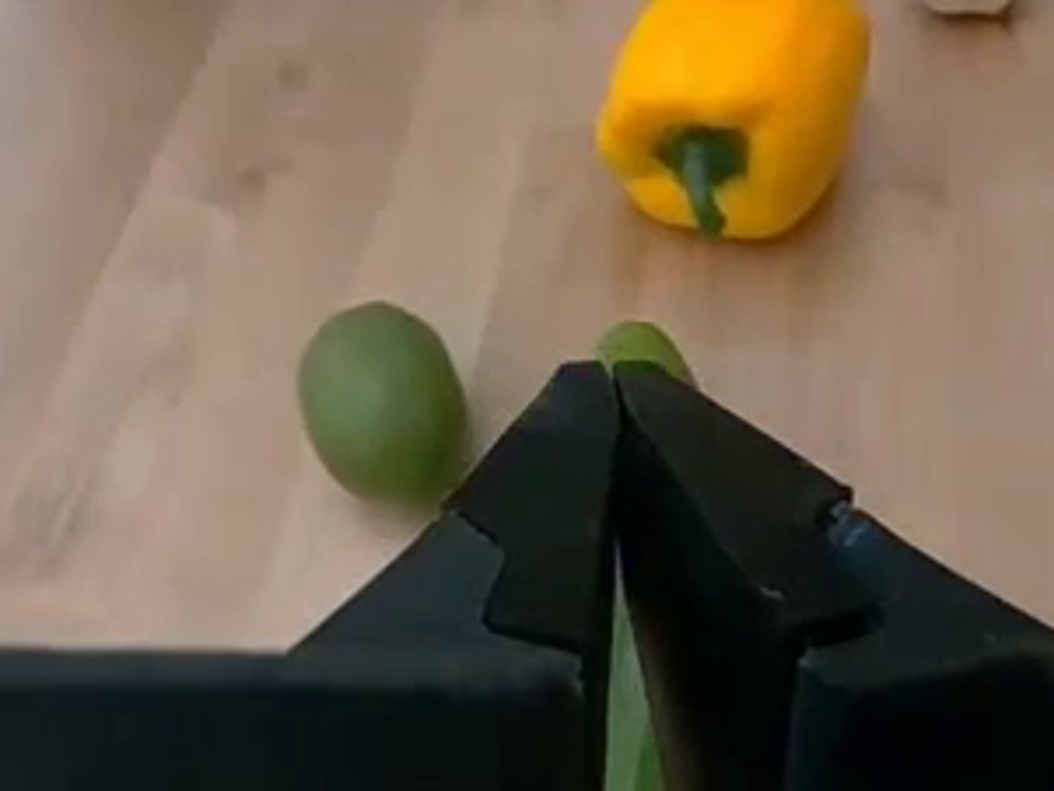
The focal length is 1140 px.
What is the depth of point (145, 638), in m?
0.32
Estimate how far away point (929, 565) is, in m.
0.07
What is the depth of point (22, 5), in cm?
49.3
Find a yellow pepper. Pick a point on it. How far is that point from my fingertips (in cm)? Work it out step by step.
Where the fingertips would meet: pixel (611, 434), depth ≈ 11.0 cm
Yellow pepper: pixel (726, 120), depth ≈ 32.0 cm
Ahead = object depth - fingertip depth = 32.0 - 11.0 = 21.0 cm
Right of the fingertips ≈ 5.2 cm
Down from the fingertips ≈ -5.2 cm
Total distance = √(ahead² + right² + down²) = √(21.0² + 5.2² + (-5.2)²) = 22.3 cm
